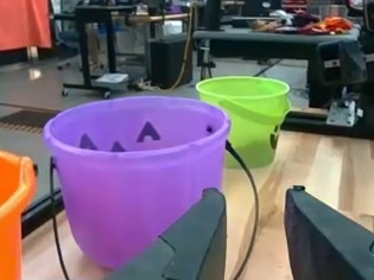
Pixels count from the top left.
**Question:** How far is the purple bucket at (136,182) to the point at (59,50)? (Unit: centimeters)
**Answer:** Approximately 660.1 centimeters.

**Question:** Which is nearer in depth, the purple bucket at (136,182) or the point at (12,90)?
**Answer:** The purple bucket at (136,182).

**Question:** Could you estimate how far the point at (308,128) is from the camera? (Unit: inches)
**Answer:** Approximately 28.6 inches.

